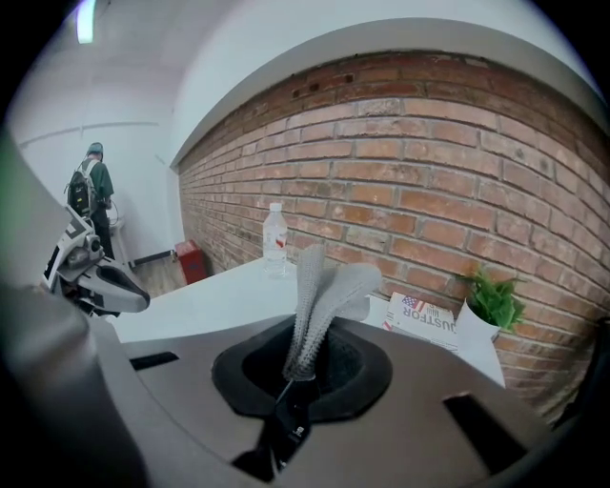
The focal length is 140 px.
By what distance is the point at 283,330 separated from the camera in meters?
0.08

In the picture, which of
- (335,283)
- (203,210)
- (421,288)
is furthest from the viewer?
(203,210)

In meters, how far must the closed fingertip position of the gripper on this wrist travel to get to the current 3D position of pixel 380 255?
0.32

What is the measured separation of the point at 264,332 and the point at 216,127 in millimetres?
1204

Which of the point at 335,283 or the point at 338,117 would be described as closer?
the point at 335,283

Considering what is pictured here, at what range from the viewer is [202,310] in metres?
0.28

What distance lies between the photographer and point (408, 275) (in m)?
0.32

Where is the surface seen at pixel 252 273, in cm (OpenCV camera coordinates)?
(-18.1, 10.2, 46.2)

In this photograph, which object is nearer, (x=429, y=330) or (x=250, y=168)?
(x=429, y=330)

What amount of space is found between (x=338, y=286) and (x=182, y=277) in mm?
2111

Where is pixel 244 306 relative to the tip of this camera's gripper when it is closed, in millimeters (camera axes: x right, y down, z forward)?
(-142, 102, 212)

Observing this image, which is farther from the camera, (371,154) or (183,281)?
(183,281)

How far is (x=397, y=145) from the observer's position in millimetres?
268

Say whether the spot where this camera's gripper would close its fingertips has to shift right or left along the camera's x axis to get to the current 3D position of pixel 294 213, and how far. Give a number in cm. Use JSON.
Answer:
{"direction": "left", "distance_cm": 3.1}

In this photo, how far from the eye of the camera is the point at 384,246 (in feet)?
1.13

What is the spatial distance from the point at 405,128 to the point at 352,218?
268 mm

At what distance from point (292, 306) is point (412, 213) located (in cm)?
36.5

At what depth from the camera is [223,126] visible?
2.212 feet

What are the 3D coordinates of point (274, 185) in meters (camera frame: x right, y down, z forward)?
(-0.122, -0.220, 0.522)

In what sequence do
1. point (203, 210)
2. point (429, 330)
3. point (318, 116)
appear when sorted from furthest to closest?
point (203, 210) → point (318, 116) → point (429, 330)

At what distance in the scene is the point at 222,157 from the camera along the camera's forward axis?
0.73m

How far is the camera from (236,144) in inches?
24.42

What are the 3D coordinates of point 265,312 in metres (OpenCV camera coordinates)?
(-0.094, 0.161, 0.310)

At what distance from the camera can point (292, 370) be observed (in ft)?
0.26

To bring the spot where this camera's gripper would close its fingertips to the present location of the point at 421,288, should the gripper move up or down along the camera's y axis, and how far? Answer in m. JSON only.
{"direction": "down", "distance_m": 0.064}

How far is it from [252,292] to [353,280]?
34.3 cm

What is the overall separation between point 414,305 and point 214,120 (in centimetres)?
122.8
